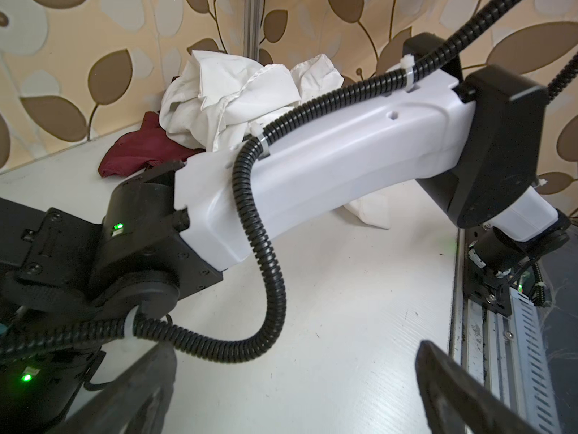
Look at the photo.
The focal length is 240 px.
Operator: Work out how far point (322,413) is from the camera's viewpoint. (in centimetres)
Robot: Point (322,413) lies at roughly 25.6 centimetres from the camera.
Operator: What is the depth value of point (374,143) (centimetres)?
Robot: The depth of point (374,143) is 12.8 centimetres.
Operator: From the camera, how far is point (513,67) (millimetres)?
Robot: The distance from the camera to point (513,67) is 497 millimetres.
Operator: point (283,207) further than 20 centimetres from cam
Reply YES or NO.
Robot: NO.
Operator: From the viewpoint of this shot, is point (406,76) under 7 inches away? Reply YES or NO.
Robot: YES.
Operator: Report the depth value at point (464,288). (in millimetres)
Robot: Point (464,288) has a depth from the camera of 383 millimetres.
